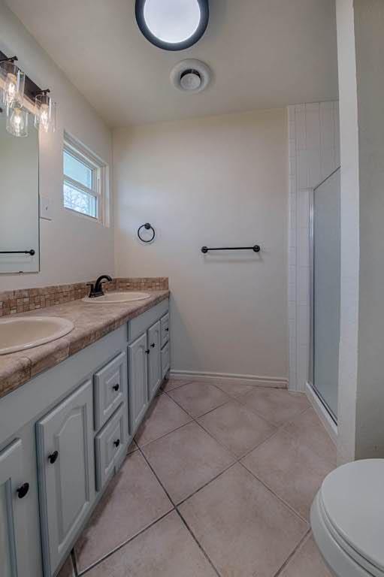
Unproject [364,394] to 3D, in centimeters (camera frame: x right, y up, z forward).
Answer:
(62, -38, 83)

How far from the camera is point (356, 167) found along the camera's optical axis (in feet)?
2.66

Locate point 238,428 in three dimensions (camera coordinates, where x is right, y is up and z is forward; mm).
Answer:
(300, -903, 1484)

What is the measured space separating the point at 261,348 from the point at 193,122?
2.04 meters

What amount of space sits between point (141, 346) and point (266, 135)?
1.92 m

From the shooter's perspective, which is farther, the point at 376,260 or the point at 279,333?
the point at 279,333

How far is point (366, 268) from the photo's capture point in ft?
2.65

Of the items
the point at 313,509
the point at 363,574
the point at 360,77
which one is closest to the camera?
the point at 363,574

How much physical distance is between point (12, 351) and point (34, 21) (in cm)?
169

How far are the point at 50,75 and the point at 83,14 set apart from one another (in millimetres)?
396

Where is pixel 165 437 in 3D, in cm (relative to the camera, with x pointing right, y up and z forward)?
(-16, -91, 141)

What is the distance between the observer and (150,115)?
1.92 m

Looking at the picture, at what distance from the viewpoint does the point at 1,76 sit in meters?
1.06

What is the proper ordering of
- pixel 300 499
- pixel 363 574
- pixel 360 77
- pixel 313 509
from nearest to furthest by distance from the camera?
pixel 363 574 → pixel 313 509 → pixel 360 77 → pixel 300 499

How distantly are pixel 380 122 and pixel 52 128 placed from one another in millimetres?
1650

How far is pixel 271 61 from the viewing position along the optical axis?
144 centimetres

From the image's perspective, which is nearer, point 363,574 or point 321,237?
point 363,574

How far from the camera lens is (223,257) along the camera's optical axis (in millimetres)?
1993

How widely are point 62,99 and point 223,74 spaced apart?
107 cm

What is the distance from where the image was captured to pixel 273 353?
6.49 feet

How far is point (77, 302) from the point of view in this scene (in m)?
1.50

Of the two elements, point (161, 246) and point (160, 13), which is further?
point (161, 246)

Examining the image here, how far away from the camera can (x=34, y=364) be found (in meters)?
0.60
